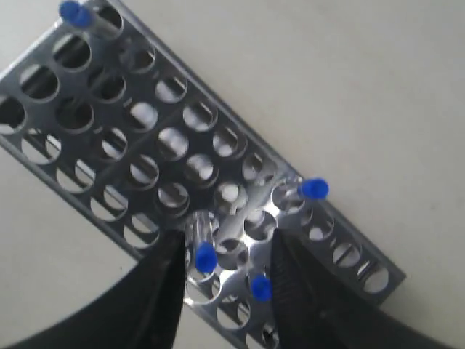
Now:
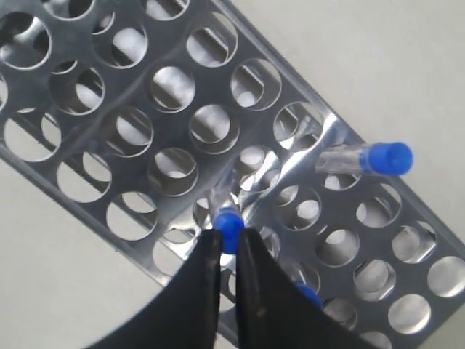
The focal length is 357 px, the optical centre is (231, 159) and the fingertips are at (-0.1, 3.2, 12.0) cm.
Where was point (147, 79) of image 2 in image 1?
[154, 137]
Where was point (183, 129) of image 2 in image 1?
[179, 171]
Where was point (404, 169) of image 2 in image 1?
[323, 195]
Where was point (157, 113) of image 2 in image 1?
[161, 160]
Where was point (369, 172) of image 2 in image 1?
[303, 198]
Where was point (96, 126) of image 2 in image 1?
[119, 169]
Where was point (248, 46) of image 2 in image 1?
[224, 118]
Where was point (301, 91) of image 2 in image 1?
[260, 147]
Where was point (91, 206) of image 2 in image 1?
[113, 224]
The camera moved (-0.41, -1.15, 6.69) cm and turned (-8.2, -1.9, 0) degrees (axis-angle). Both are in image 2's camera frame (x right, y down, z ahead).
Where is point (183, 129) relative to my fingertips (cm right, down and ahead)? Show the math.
Match in image 1: (179, 171)
Lens distortion: small
Corrected for the turn = (179, 171) rotated by (8.2, 1.9, 0) degrees = (191, 120)
Parallax in y = 120 - 129 = -9 px, too small to triangulate
Depth: about 15.0 cm
Right of the camera = (x - centre x) * depth / focal length = (183 - 231) * 15.0 / 357 = -2.0 cm
Down from the camera = (y - centre y) * depth / focal length = (129 - 159) * 15.0 / 357 = -1.3 cm
From the fingertips = (right, down, depth) - fingertips = (-2.0, -1.3, 15.0) - (-0.1, 3.2, 12.0) = (-1.9, -4.5, 3.0) cm
Between the fingers? no
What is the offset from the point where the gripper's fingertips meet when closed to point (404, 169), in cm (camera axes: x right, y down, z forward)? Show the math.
Match in image 1: (323, 195)
Lens distortion: small
Corrected for the turn = (323, 195) rotated by (8.2, 1.9, 0) degrees = (335, 144)
Parallax in x = 335 - 404 = -69 px
Pixels from centre = 335 - 231 = 104 px
Depth = (focal length * move right - pixels from centre * move ahead) / parallax = (357 * (-0.41) - 104 * 6.69) / (-69) = (-146.37 - 695.76) / (-69) = -842.13 / (-69) = 12.2 cm
Right of the camera = (x - centre x) * depth / focal length = (404 - 231) * 12.2 / 357 = 5.9 cm
Down from the camera = (y - centre y) * depth / focal length = (169 - 159) * 12.2 / 357 = 0.3 cm
From the fingertips = (right, down, depth) - fingertips = (5.9, 0.3, 12.2) - (-0.1, 3.2, 12.0) = (6.0, -2.9, 0.2) cm
Between the fingers? no
